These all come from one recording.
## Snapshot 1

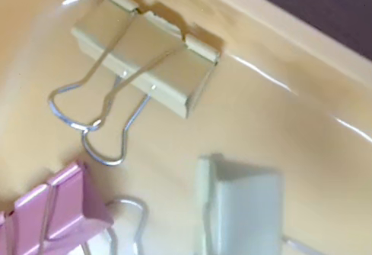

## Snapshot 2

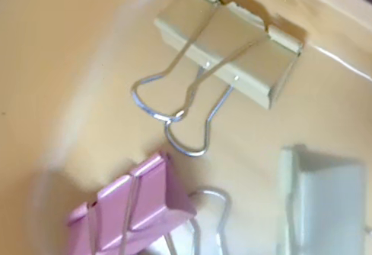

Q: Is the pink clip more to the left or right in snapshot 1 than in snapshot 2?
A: left
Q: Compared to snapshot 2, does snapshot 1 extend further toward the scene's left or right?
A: right
